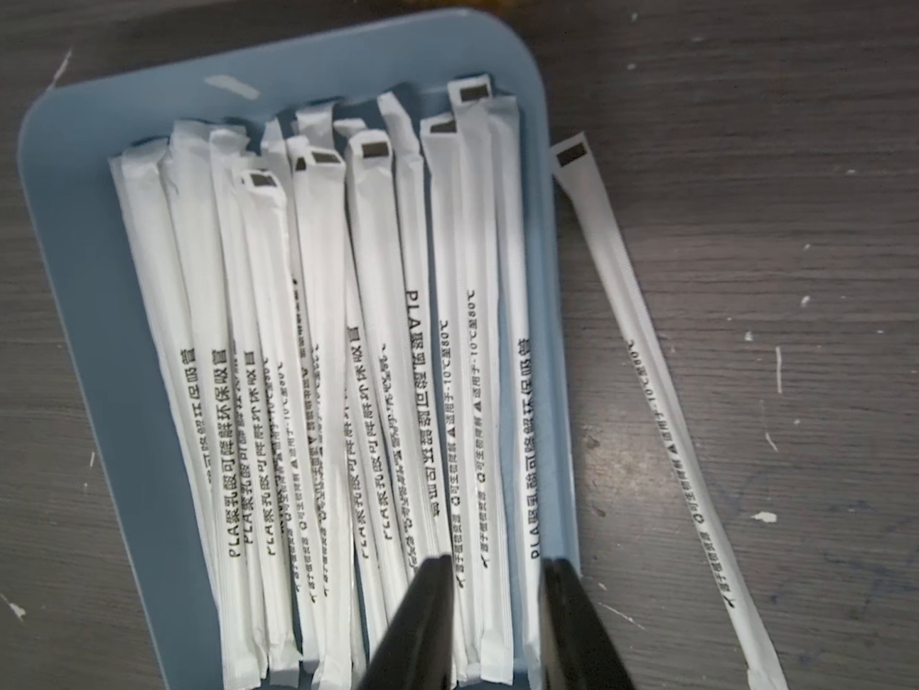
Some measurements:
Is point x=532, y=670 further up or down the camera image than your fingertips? Down
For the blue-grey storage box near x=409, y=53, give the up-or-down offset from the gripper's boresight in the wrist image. Up by 87 mm
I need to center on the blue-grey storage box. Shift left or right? Left
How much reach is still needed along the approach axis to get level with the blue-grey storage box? 103 mm
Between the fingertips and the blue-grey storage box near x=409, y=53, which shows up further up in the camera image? The blue-grey storage box near x=409, y=53
